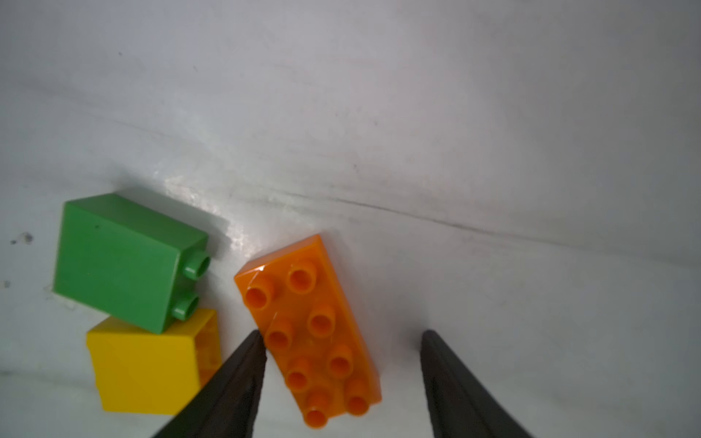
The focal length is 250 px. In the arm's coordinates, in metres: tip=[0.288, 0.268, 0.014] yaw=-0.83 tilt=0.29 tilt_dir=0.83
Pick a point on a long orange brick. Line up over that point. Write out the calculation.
Long orange brick: pixel (306, 329)
Where the gripper would land: (343, 349)
Error right in the image ~ -0.013 m
Error up in the image ~ 0.014 m
Image right, in the arm's axes = (cos(yaw), sin(yaw)) = (cos(-0.83), sin(-0.83)) = (0.675, -0.738)
Image up, in the arm's axes = (-sin(yaw), cos(yaw)) = (0.738, 0.675)
Move = error right * image right + error up * image up = -0.013 * (0.675, -0.738) + 0.014 * (0.738, 0.675) = (0.002, 0.019) m
New position = tip + move = (0.288, 0.268) + (0.002, 0.019) = (0.290, 0.287) m
Length of the move = sqrt(0.002**2 + 0.019**2) = 0.019 m
Lined up already (within 0.02 m)? 0.019 < 0.02, so yes
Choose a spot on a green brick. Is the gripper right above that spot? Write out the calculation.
Green brick: pixel (125, 261)
Where the gripper would land: (343, 349)
Error right in the image ~ -0.070 m
Error up in the image ~ 0.037 m
Image right, in the arm's axes = (cos(yaw), sin(yaw)) = (cos(-0.83), sin(-0.83)) = (0.675, -0.738)
Image up, in the arm's axes = (-sin(yaw), cos(yaw)) = (0.738, 0.675)
Move = error right * image right + error up * image up = -0.070 * (0.675, -0.738) + 0.037 * (0.738, 0.675) = (-0.020, 0.077) m
New position = tip + move = (0.288, 0.268) + (-0.020, 0.077) = (0.268, 0.345) m
Length of the move = sqrt((-0.020)**2 + 0.077**2) = 0.080 m
Lined up (within 0.02 m)? 0.080 >= 0.02, so no
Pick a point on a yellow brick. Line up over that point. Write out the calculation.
Yellow brick: pixel (148, 364)
Where the gripper would land: (343, 349)
Error right in the image ~ -0.069 m
Error up in the image ~ 0.001 m
Image right, in the arm's axes = (cos(yaw), sin(yaw)) = (cos(-0.83), sin(-0.83)) = (0.675, -0.738)
Image up, in the arm's axes = (-sin(yaw), cos(yaw)) = (0.738, 0.675)
Move = error right * image right + error up * image up = -0.069 * (0.675, -0.738) + 0.001 * (0.738, 0.675) = (-0.046, 0.052) m
New position = tip + move = (0.288, 0.268) + (-0.046, 0.052) = (0.242, 0.320) m
Length of the move = sqrt((-0.046)**2 + 0.052**2) = 0.069 m
Lined up already (within 0.02 m)? 0.069 >= 0.02, so no
